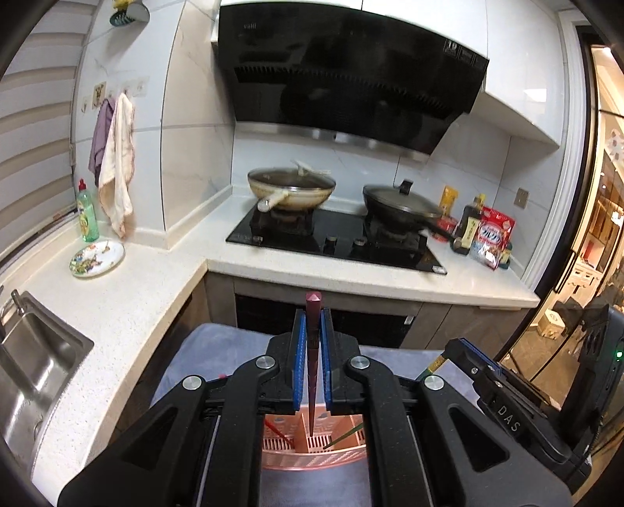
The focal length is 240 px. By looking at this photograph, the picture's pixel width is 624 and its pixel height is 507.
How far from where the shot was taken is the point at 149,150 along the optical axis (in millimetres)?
490

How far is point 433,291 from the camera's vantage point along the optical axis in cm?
65.2

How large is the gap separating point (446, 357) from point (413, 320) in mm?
629

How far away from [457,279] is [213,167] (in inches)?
40.13

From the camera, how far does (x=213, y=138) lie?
792mm

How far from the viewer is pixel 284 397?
0.214 ft

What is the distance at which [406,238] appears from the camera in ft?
2.934

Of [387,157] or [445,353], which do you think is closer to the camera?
[445,353]

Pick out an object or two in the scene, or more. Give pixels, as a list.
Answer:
- dark red chopstick (312, 374)
- pink slotted basket (312, 462)
- steel sink (35, 374)

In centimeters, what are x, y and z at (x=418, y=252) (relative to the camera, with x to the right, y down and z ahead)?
(39.9, -0.4, 84.3)

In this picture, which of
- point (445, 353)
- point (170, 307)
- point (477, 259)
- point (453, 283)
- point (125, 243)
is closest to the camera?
point (445, 353)

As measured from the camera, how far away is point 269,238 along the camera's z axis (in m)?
0.773

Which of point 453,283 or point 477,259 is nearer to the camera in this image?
point 453,283

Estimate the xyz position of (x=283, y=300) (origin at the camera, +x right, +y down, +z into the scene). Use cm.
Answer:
(-8.7, 14.1, 70.1)

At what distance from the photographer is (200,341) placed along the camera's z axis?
1.472 feet

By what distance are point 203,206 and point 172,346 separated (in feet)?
1.796

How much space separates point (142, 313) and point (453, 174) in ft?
4.456

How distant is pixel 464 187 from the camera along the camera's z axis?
1.055m
